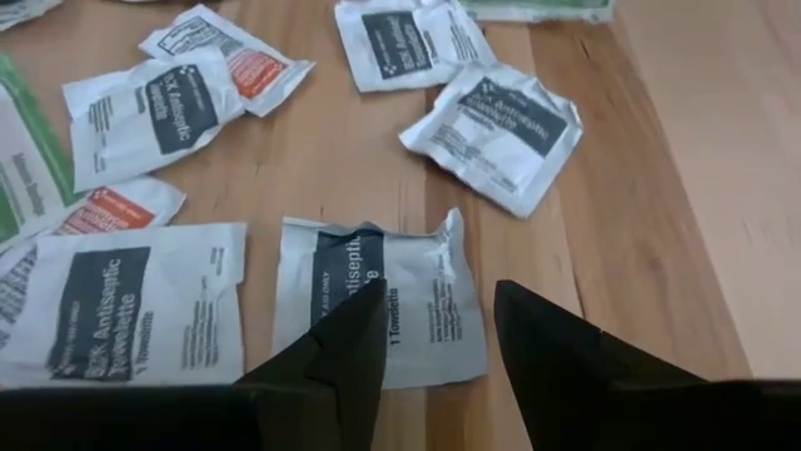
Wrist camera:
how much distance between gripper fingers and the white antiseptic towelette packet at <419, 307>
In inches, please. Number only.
0.3
